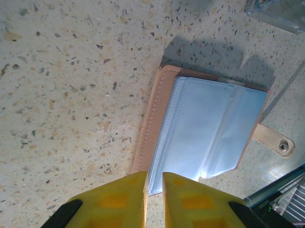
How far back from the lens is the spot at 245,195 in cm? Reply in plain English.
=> Depth: 32.5 centimetres.
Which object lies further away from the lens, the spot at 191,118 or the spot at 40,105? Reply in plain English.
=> I think the spot at 191,118.
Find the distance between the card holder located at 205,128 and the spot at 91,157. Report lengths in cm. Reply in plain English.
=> approx 8.8 centimetres
